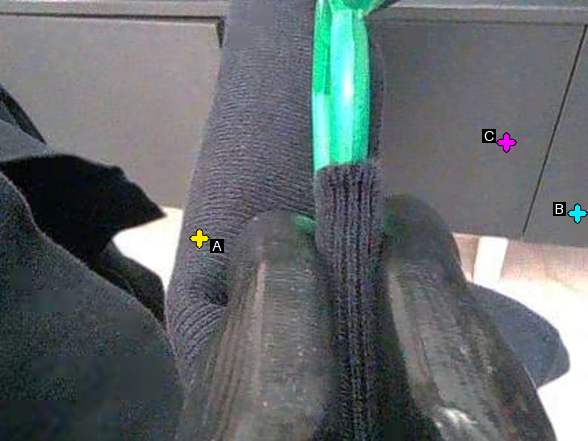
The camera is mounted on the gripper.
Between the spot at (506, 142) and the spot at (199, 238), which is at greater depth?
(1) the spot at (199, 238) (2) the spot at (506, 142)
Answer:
(2)
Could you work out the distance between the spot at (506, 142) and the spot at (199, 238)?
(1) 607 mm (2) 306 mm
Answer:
(1)
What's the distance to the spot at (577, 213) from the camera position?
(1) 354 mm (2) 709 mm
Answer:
(2)
